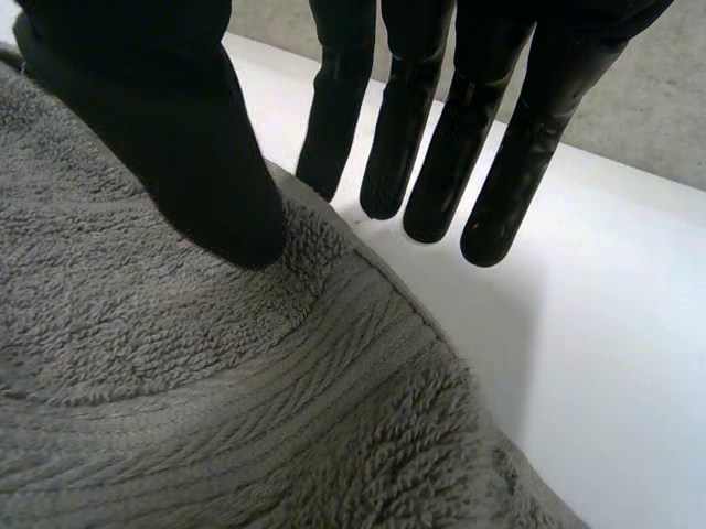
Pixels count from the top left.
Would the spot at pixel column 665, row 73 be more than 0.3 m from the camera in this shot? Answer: yes
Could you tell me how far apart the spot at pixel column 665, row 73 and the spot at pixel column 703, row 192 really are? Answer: approximately 0.121 m
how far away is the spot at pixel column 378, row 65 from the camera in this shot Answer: approximately 0.553 m
